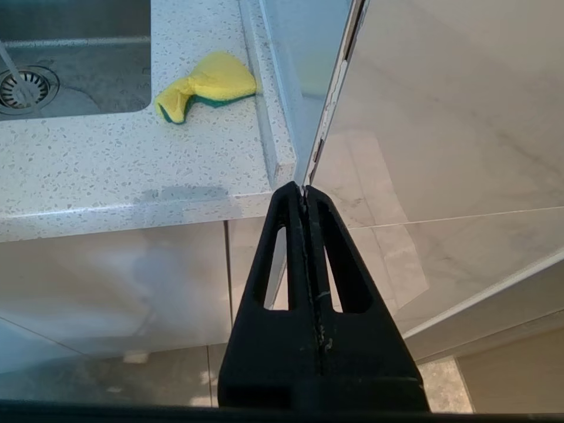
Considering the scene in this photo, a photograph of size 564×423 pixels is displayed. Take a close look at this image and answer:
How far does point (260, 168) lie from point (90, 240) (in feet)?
0.596

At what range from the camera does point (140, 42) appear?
2.233ft

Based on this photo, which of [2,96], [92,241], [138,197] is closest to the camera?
[138,197]

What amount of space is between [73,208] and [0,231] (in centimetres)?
6.4

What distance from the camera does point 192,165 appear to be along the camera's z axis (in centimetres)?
31.6

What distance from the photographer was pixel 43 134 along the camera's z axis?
1.029 feet

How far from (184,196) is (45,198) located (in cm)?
10.6

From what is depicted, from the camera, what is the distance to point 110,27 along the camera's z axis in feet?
2.179

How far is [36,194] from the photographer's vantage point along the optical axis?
287 millimetres

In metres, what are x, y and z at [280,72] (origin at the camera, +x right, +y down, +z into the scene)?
(-0.002, -0.117, 0.323)

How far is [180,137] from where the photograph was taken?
0.329 metres

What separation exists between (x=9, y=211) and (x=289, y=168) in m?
0.217

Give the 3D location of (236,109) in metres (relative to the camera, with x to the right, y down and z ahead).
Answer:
(-0.043, -0.095, 0.354)

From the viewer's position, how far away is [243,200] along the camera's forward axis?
314 millimetres

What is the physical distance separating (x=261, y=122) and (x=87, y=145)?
0.490ft

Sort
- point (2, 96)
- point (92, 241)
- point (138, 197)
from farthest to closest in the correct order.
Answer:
point (2, 96)
point (92, 241)
point (138, 197)

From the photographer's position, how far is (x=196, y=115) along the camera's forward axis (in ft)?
1.126

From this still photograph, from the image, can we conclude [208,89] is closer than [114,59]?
Yes

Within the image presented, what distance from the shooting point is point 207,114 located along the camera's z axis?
34.6 cm

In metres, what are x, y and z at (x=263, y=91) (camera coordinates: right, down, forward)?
(-0.017, -0.104, 0.332)

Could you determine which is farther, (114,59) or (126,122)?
(114,59)

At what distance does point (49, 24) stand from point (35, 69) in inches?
3.44
